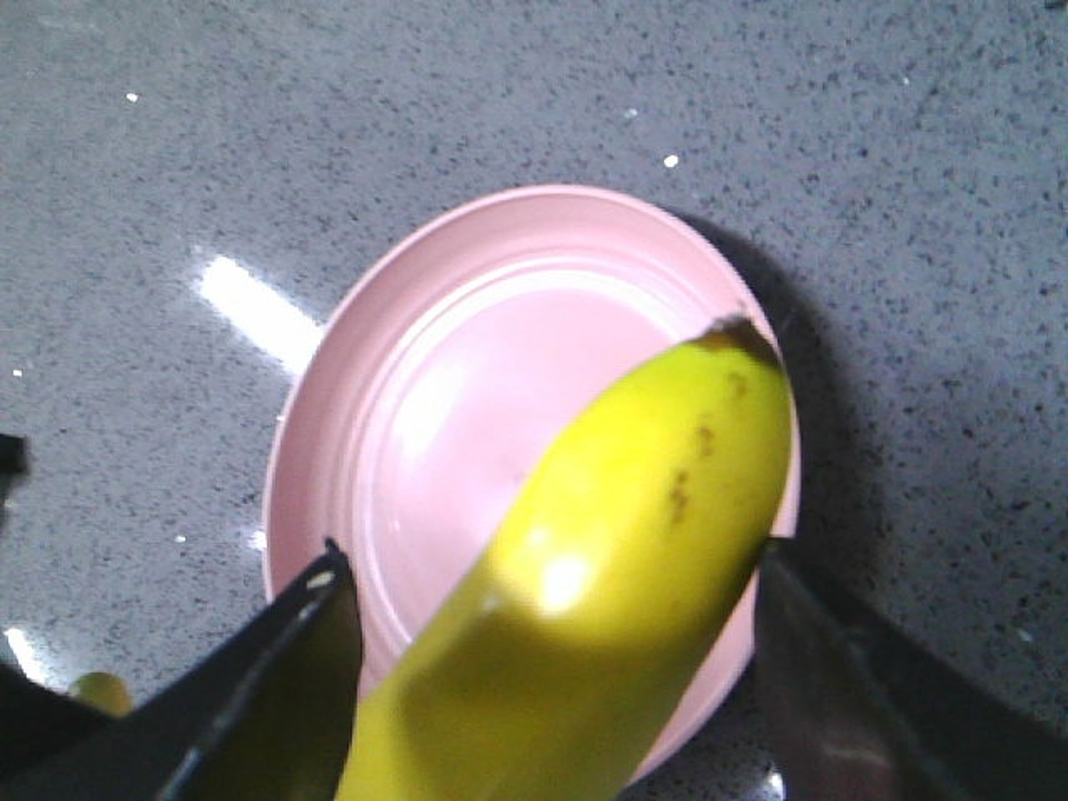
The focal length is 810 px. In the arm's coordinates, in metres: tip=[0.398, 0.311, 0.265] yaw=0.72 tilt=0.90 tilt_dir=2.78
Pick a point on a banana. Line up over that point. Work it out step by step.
Banana: pixel (539, 685)
Going straight down, the gripper lands at: (545, 605)
Gap right in the image ≈ 0.001 m
Gap up in the image ≈ -0.011 m
Image right, in the arm's axes = (cos(yaw), sin(yaw)) = (cos(0.72), sin(0.72)) = (0.752, 0.659)
Image up, in the arm's axes = (-sin(yaw), cos(yaw)) = (-0.659, 0.752)
Move = gap right × image right + gap up × image up = 0.001 × (0.752, 0.659) + (-0.011) × (-0.659, 0.752) = (0.008, -0.008) m
Target = tip + move = (0.398, 0.311) + (0.008, -0.008) = (0.406, 0.303) m
Length of the move = √(0.008² + (-0.008)²) = 0.011 m
Already lined up (within 0.02 m)? 0.011 < 0.02, so yes
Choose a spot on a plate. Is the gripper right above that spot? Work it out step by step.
Plate: pixel (524, 299)
Going straight down, the gripper lands at: (545, 605)
Gap right in the image ≈ -0.075 m
Gap up in the image ≈ 0.127 m
Image right, in the arm's axes = (cos(yaw), sin(yaw)) = (cos(0.72), sin(0.72)) = (0.752, 0.659)
Image up, in the arm's axes = (-sin(yaw), cos(yaw)) = (-0.659, 0.752)
Move = gap right × image right + gap up × image up = -0.075 × (0.752, 0.659) + 0.127 × (-0.659, 0.752) = (-0.140, 0.046) m
Target = tip + move = (0.398, 0.311) + (-0.140, 0.046) = (0.258, 0.357) m
Length of the move = √((-0.140)² + 0.046²) = 0.147 m
Lined up (within 0.02 m)? 0.147 ≥ 0.02, so no
